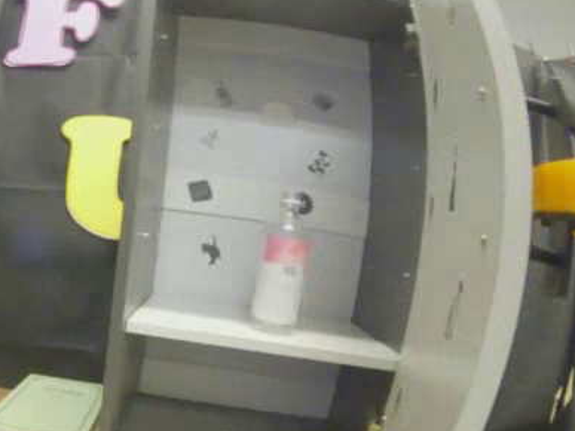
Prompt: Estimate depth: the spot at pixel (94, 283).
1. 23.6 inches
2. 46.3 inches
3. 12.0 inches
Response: 1.

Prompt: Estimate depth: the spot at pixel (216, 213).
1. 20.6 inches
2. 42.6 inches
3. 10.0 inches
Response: 1.

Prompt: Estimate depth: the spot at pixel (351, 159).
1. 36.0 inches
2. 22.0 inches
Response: 2.

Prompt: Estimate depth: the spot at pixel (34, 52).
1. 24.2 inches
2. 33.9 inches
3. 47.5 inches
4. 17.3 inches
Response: 1.

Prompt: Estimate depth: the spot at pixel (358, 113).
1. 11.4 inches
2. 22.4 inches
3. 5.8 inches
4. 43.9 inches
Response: 2.

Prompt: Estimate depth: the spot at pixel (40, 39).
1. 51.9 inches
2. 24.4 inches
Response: 2.

